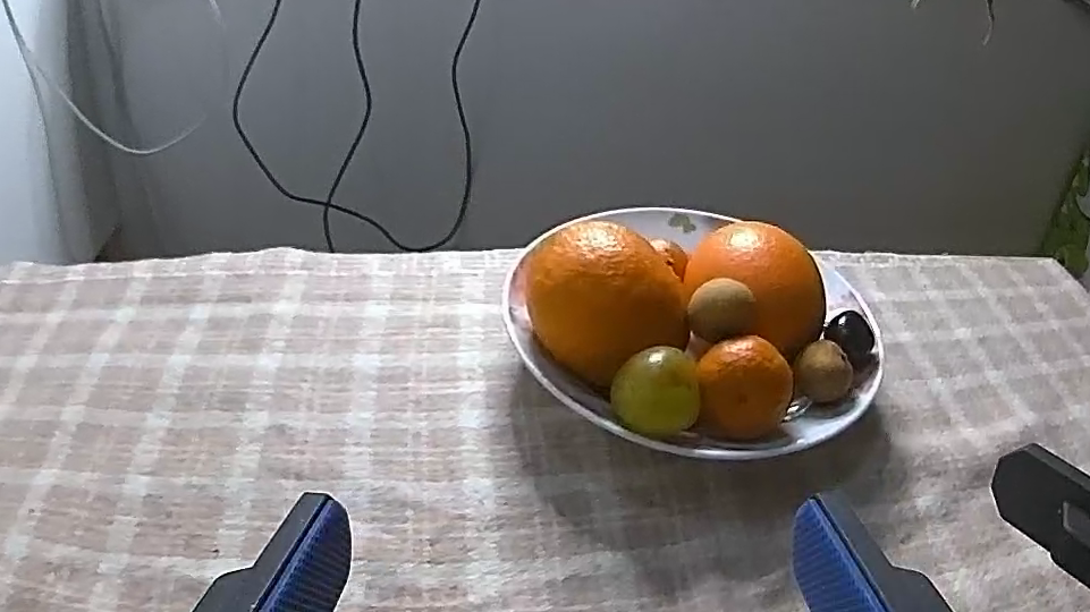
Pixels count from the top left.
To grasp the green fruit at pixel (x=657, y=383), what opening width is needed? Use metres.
Something like 0.032 m.
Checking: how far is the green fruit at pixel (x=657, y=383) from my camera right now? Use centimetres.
The green fruit at pixel (x=657, y=383) sits about 24.8 cm away.
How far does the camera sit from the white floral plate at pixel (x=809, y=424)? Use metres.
That's 0.271 m.
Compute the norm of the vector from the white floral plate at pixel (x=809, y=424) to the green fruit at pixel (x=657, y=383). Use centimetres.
I get 7.3 cm.
